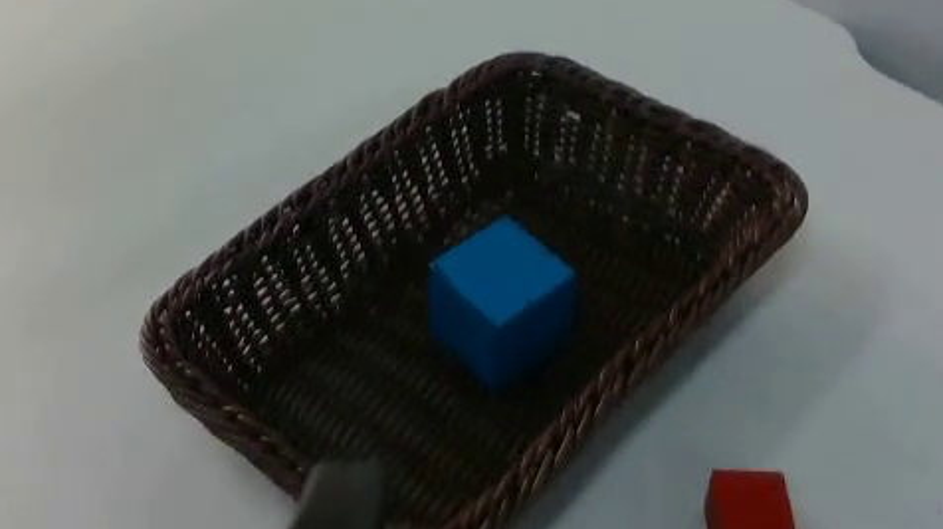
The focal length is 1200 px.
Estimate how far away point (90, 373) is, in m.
0.610
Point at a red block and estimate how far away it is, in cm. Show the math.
Location: (745, 508)
Opposite edges: (706, 517), (791, 517)
Span in the image = 791 - 706 = 85 px
Physical span ~ 3.4 cm
Depth = focal length * physical span / span in the image = 1200 * 3.4 / 85 = 48.0 cm
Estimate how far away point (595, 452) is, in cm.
55.9
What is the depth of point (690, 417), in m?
0.571
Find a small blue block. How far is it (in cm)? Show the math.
Location: (504, 292)
Opposite edges: (450, 250), (551, 351)
Span in the image = sqrt((551 - 450)**2 + (351 - 250)**2) = 143 px
Physical span ~ 6.9 cm
Depth = focal length * physical span / span in the image = 1200 * 6.9 / 143 = 57.9 cm
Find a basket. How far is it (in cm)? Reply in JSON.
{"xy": [292, 341], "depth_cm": 59.8}
